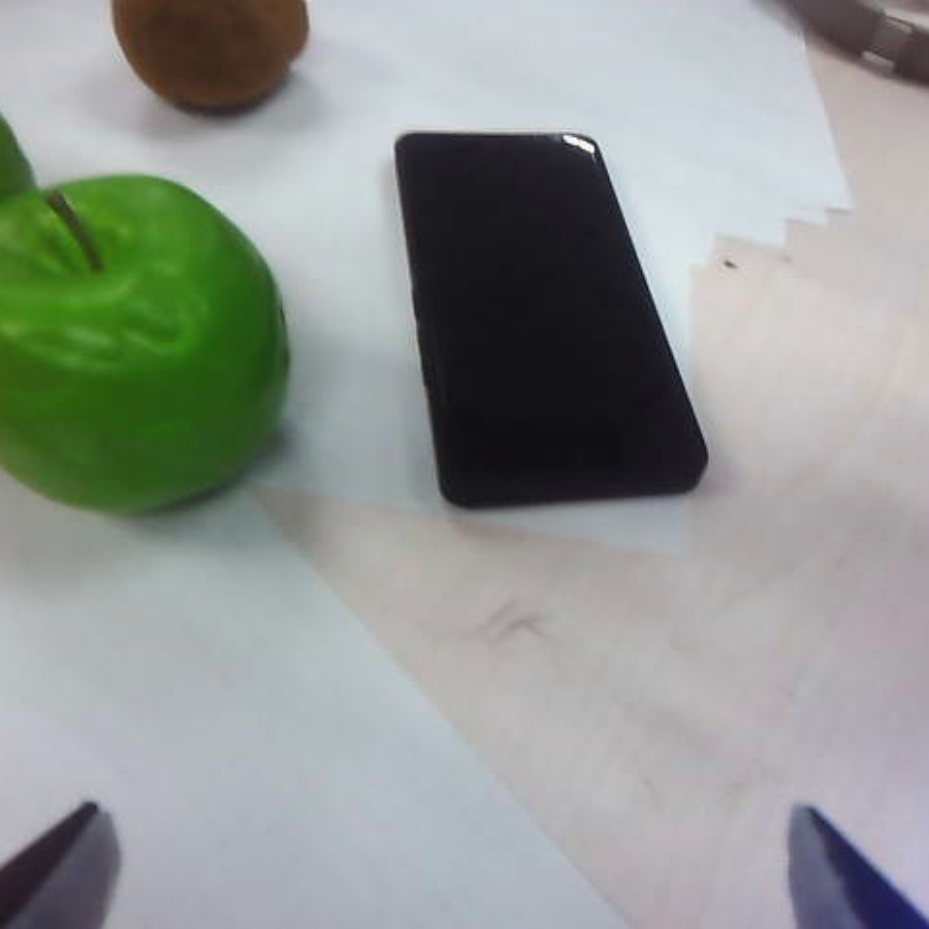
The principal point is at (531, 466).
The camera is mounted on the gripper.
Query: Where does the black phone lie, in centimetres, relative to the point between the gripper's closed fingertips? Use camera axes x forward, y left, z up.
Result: (17.1, -1.7, 6.1)
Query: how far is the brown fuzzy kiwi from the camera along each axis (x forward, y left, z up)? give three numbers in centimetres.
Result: (31.2, 11.6, 14.6)
